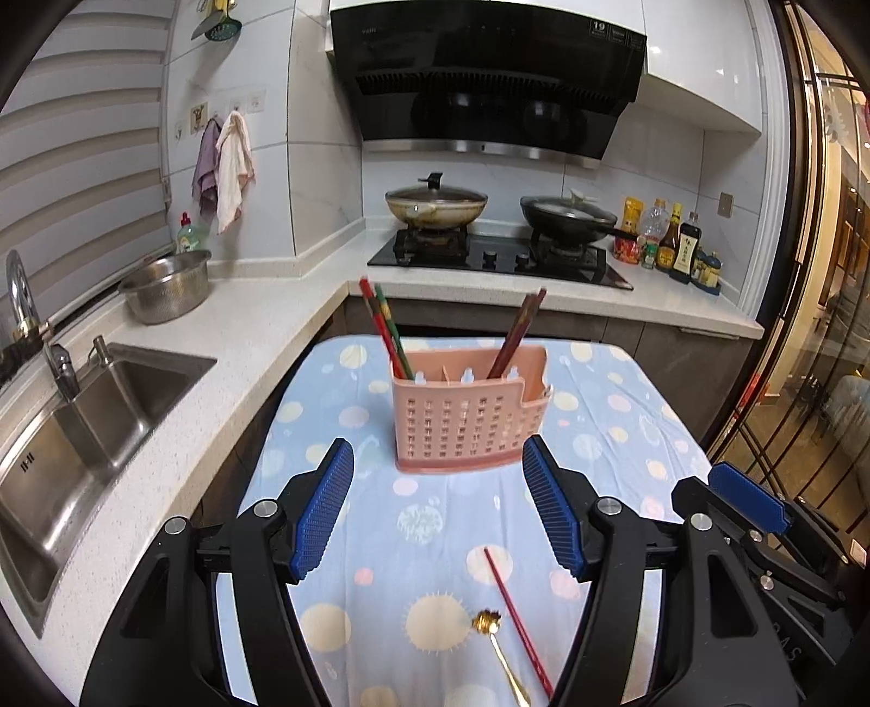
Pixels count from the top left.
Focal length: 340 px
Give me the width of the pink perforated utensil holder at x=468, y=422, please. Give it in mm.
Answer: 176mm.
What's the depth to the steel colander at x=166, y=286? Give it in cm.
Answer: 55.5cm.
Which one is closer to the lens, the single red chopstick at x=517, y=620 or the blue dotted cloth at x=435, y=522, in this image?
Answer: The single red chopstick.
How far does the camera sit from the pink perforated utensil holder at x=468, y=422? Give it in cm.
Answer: 36.0cm.
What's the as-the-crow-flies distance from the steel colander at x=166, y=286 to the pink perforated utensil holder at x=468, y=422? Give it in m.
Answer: 0.700m.
